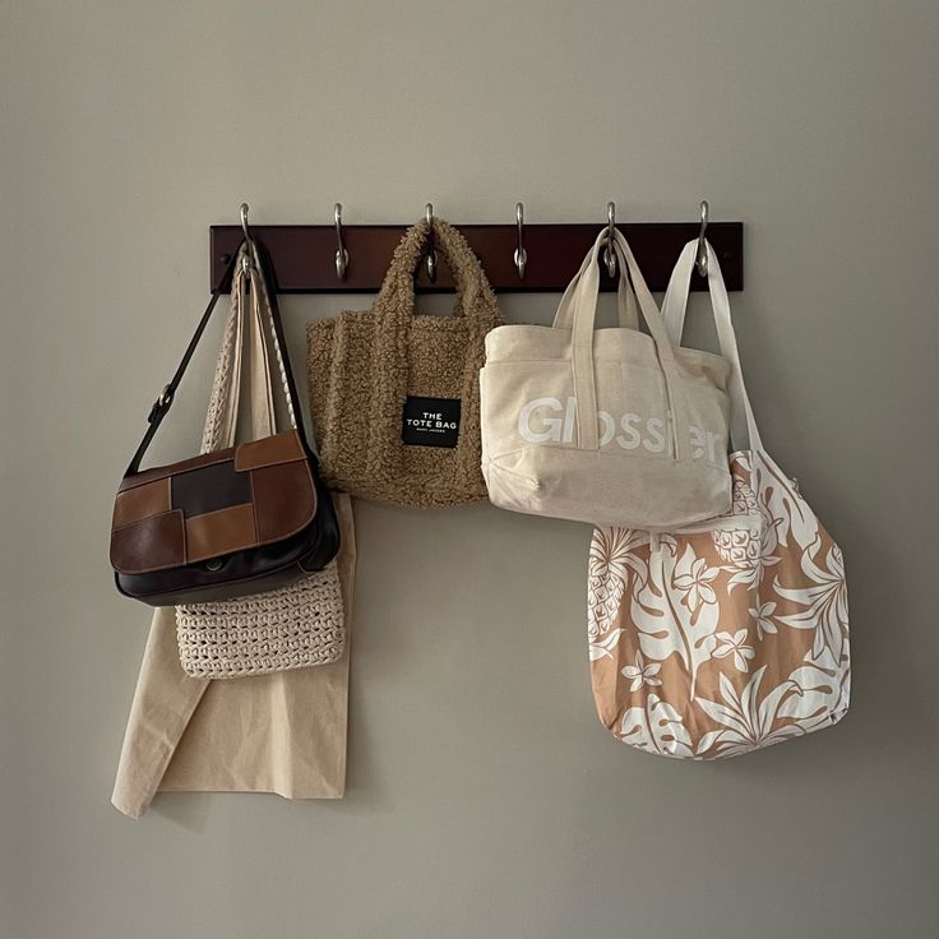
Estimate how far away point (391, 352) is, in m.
1.168
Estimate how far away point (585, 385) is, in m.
1.095
